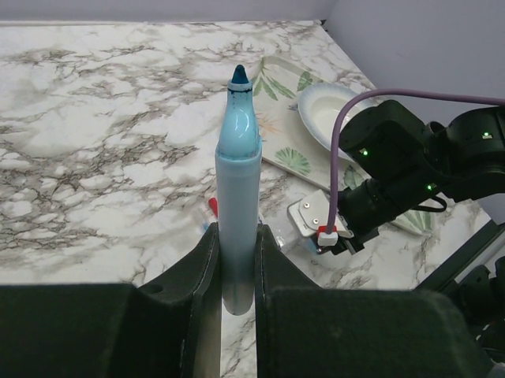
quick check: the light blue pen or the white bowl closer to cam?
The light blue pen
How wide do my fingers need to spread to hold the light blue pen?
Roughly 13 mm
